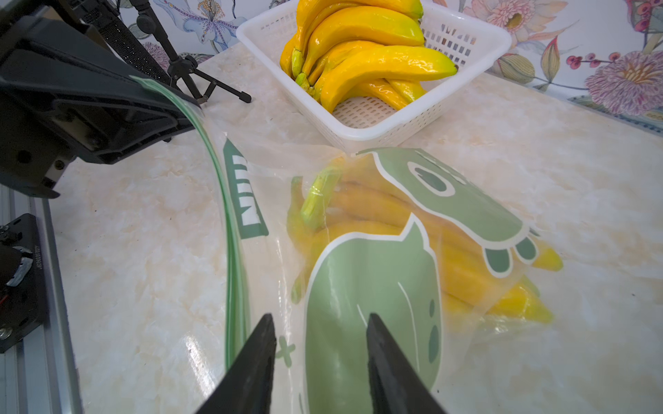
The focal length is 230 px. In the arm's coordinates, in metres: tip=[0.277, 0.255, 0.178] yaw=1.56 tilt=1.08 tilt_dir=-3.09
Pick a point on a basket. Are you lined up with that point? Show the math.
Basket: at (447, 25)
Where the gripper would land if lowered vertically: (330, 337)
Gap right in the picture ≈ 0.168 m
Gap up in the picture ≈ 0.367 m
Picture right, in the arm's axes = (cos(yaw), sin(yaw)) = (cos(1.56), sin(1.56)) = (0.011, 1.000)
Picture up, in the arm's axes = (-sin(yaw), cos(yaw)) = (-1.000, 0.011)
Move = gap right × picture right + gap up × picture up = 0.168 × (0.011, 1.000) + 0.367 × (-1.000, 0.011) = (-0.365, 0.172) m
Goal = tip + move = (0.277, 0.255) + (-0.365, 0.172) = (-0.088, 0.427) m
Length of the move = √((-0.365)² + 0.172²) = 0.403 m
Lined up (within 0.02 m)? 0.403 ≥ 0.02, so no
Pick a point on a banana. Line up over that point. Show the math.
Banana: at (392, 62)
Where the gripper would land if lowered vertically: (330, 337)
Gap right in the picture ≈ 0.076 m
Gap up in the picture ≈ 0.276 m
Picture right, in the arm's axes = (cos(yaw), sin(yaw)) = (cos(1.56), sin(1.56)) = (0.011, 1.000)
Picture up, in the arm's axes = (-sin(yaw), cos(yaw)) = (-1.000, 0.011)
Move = gap right × picture right + gap up × picture up = 0.076 × (0.011, 1.000) + 0.276 × (-1.000, 0.011) = (-0.275, 0.079) m
Goal = tip + move = (0.277, 0.255) + (-0.275, 0.079) = (0.002, 0.334) m
Length of the move = √((-0.275)² + 0.079²) = 0.286 m
Already lined up (within 0.02 m)? 0.286 ≥ 0.02, so no
